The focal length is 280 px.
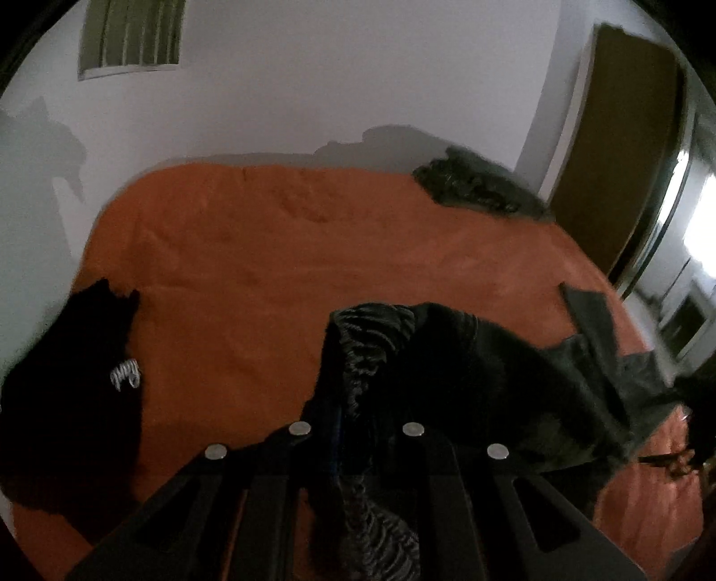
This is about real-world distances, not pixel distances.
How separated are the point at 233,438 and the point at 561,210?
1792 millimetres

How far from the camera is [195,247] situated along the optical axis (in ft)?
1.514

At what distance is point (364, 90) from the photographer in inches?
29.81

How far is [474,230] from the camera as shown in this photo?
2.212ft

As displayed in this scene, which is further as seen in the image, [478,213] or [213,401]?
[478,213]

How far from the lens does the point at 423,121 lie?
890 mm

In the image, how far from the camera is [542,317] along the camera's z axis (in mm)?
484

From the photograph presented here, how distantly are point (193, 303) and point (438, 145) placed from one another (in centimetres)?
106.0

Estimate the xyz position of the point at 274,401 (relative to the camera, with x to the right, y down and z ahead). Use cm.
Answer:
(-9.8, 12.1, 30.3)

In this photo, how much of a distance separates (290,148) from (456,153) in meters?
0.578

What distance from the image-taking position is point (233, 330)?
360 millimetres

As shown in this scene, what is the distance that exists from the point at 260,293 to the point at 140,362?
217mm

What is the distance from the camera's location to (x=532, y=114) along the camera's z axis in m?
0.910

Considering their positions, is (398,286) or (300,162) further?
(300,162)

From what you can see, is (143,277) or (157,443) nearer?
(157,443)

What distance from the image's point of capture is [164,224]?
0.474m

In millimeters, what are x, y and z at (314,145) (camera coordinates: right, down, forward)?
(-149, -552, 861)

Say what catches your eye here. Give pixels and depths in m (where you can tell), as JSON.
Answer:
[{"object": "dark garment", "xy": [470, 380]}, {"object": "orange bed", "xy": [269, 268], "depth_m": 0.457}, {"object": "wall", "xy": [336, 90], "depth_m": 0.732}]
